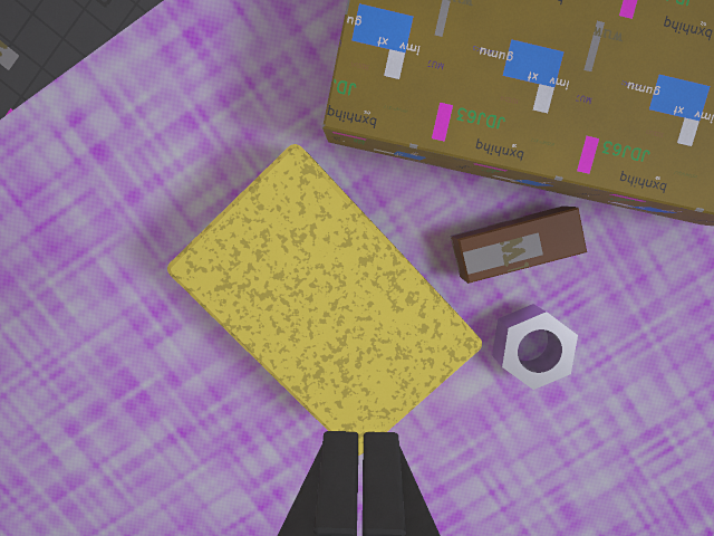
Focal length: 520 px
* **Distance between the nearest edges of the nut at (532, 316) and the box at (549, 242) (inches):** 0.9 inches
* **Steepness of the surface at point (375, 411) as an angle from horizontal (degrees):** 0 degrees
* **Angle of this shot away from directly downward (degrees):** 9 degrees
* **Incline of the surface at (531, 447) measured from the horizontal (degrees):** 0 degrees
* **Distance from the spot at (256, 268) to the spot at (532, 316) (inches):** 4.9 inches
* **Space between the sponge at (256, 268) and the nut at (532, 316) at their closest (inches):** 0.7 inches
